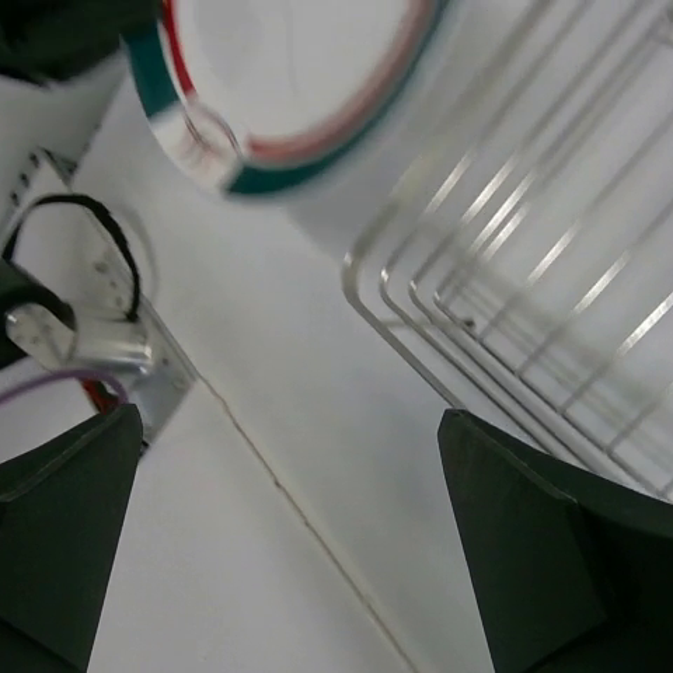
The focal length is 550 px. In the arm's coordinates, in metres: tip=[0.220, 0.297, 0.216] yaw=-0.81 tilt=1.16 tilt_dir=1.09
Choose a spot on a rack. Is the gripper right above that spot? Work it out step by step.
Rack: pixel (548, 253)
Spot straight below the gripper: (516, 435)
Error right in the image ≈ 0.029 m
Error up in the image ≈ 0.106 m
Image right, in the arm's axes = (cos(yaw), sin(yaw)) = (cos(-0.81), sin(-0.81)) = (0.689, -0.724)
Image up, in the arm's axes = (-sin(yaw), cos(yaw)) = (0.724, 0.689)
Move = error right × image right + error up × image up = 0.029 × (0.689, -0.724) + 0.106 × (0.724, 0.689) = (0.097, 0.052) m
New position = tip + move = (0.220, 0.297) + (0.097, 0.052) = (0.317, 0.349) m
Length of the move = √(0.097² + 0.052²) = 0.110 m
Lined up (within 0.02 m)? 0.110 ≥ 0.02, so no
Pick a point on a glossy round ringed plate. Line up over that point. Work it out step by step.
Glossy round ringed plate: pixel (260, 90)
Spot straight below the gripper: (516, 435)
Error right in the image ≈ -0.049 m
Error up in the image ≈ 0.147 m
Image right, in the arm's axes = (cos(yaw), sin(yaw)) = (cos(-0.81), sin(-0.81)) = (0.689, -0.724)
Image up, in the arm's axes = (-sin(yaw), cos(yaw)) = (0.724, 0.689)
Move = error right × image right + error up × image up = -0.049 × (0.689, -0.724) + 0.147 × (0.724, 0.689) = (0.073, 0.137) m
New position = tip + move = (0.220, 0.297) + (0.073, 0.137) = (0.293, 0.434) m
Length of the move = √(0.073² + 0.137²) = 0.155 m
Lined up before the move (within 0.02 m)? 0.155 ≥ 0.02, so no
